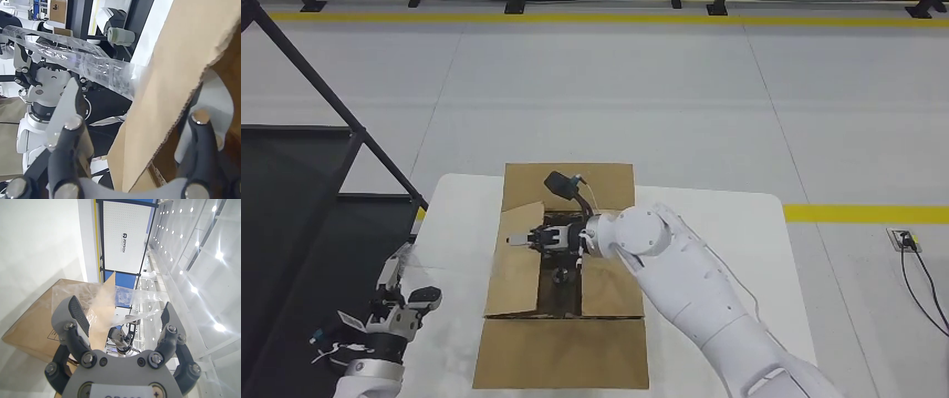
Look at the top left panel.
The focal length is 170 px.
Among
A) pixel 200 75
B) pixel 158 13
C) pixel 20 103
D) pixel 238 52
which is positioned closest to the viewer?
pixel 200 75

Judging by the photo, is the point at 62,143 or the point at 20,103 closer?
the point at 62,143

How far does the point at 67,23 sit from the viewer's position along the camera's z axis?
79.7cm

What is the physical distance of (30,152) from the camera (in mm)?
397

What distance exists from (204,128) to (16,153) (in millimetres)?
715

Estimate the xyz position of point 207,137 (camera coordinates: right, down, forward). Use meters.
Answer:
(0.038, 0.018, 0.078)

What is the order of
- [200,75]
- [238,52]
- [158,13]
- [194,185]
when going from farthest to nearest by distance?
[158,13] > [238,52] > [200,75] > [194,185]

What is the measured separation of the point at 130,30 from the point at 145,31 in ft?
1.47

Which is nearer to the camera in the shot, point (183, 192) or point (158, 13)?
point (183, 192)

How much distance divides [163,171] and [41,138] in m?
0.27

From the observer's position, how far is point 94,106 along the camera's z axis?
2.474ft

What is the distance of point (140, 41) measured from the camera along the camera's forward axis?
0.53 metres

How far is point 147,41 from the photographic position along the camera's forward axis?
493 mm

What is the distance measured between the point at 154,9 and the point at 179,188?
1.543 ft

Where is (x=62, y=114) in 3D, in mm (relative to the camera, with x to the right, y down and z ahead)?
(-34, 9, 110)

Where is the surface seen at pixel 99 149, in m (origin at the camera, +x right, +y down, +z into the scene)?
(-0.084, 0.208, 0.778)

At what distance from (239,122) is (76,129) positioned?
0.27 metres

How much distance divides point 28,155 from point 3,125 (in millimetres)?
351

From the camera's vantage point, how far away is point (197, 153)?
7.4cm

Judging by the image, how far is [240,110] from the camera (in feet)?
0.85

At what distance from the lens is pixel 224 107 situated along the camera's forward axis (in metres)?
0.08

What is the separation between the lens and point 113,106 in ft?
2.61
